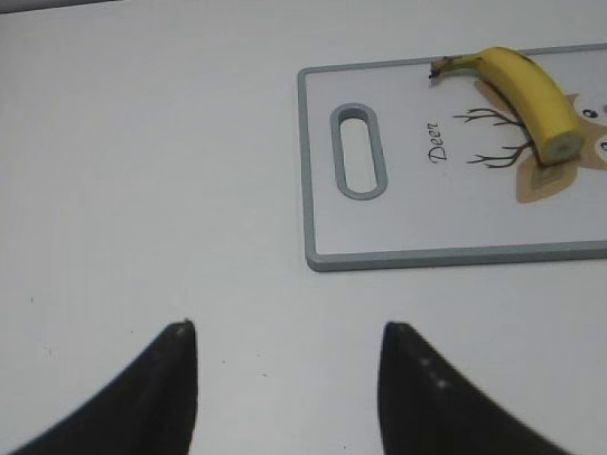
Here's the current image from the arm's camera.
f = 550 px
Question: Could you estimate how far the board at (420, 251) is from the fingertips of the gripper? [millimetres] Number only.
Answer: 288

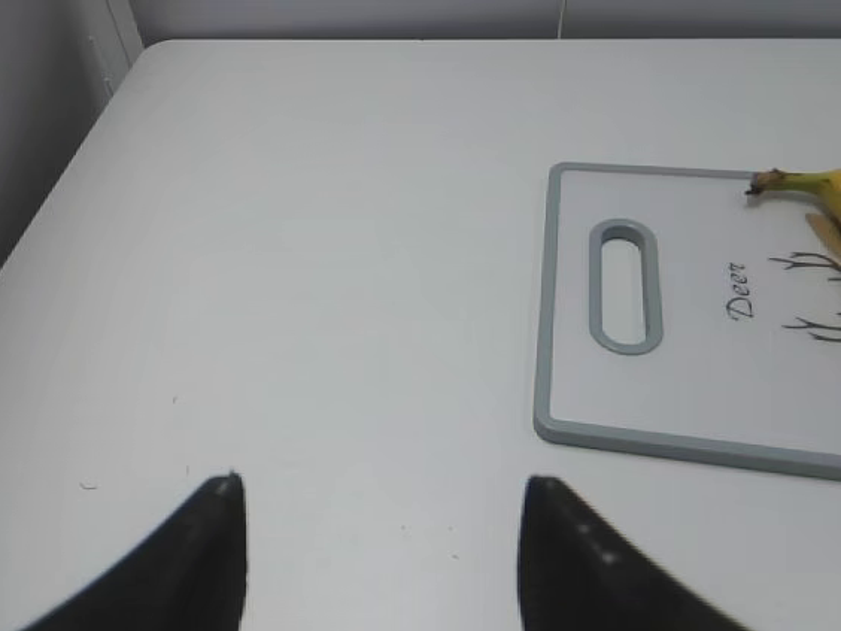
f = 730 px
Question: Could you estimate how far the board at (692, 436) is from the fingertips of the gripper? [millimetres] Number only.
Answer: 304

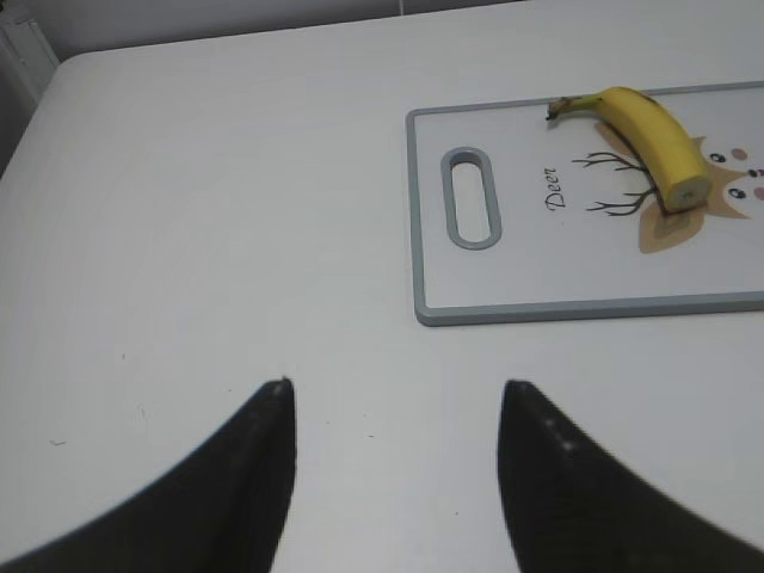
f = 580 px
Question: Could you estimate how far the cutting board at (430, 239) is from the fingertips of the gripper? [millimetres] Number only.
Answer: 323

